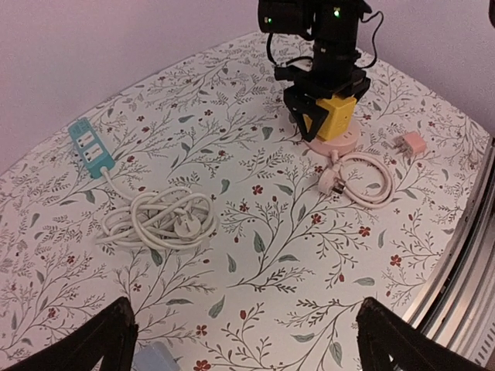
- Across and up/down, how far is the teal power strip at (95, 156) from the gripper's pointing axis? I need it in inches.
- Left 10.3 inches and down 1.8 inches.
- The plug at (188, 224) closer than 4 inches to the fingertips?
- No.
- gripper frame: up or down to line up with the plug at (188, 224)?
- Down.
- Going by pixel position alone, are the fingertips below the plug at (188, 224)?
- Yes.
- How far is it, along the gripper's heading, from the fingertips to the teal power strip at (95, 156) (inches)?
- Approx. 12.8 inches.
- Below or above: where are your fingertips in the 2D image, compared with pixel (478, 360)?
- Above.
